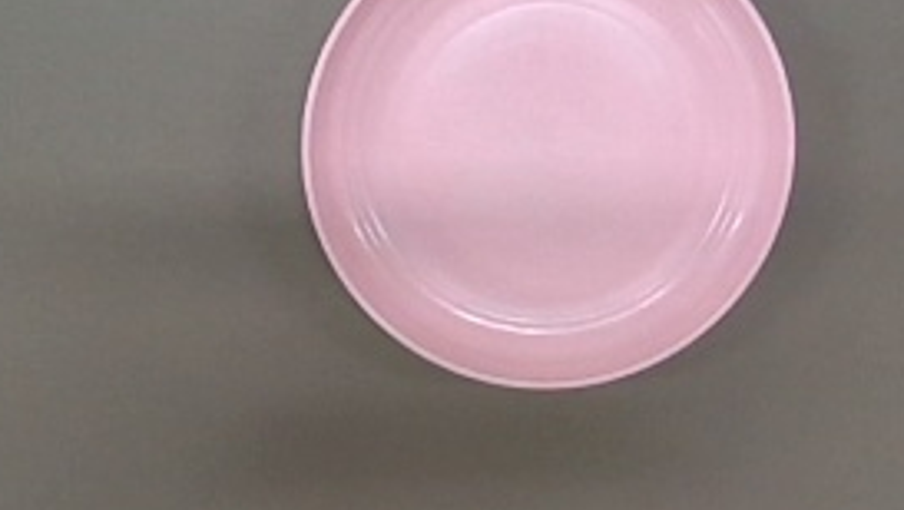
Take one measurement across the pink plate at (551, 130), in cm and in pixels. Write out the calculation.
Physical size ≈ 19.8 cm
Opposite edges: (306, 145), (793, 145)
Size in the image = 793 - 306 = 487 px
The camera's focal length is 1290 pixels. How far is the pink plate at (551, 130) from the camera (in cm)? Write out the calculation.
Depth = focal length × physical size / size in the image = 1290 × 19.8 / 487 = 52.4 cm
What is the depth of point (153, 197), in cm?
54.3
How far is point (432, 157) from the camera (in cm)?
54.0
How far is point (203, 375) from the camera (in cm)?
56.6
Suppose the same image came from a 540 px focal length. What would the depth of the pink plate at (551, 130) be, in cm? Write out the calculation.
Depth = focal length × physical size / size in the image = 540 × 19.8 / 487 = 22.0 cm
